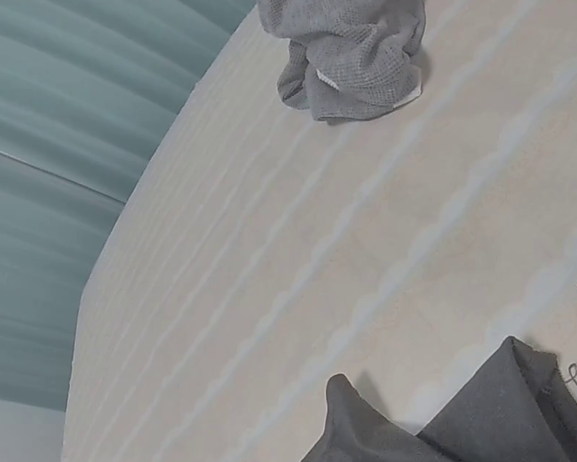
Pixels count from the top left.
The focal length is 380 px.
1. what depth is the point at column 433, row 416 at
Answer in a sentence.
I'd estimate 164mm.
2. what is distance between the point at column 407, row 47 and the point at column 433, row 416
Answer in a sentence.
It comes to 300mm.
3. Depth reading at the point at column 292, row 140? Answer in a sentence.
I'd say 426mm.
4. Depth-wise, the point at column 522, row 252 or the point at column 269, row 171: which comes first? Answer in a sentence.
The point at column 522, row 252 sits closer.
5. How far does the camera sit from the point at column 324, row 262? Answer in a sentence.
Its depth is about 289mm.
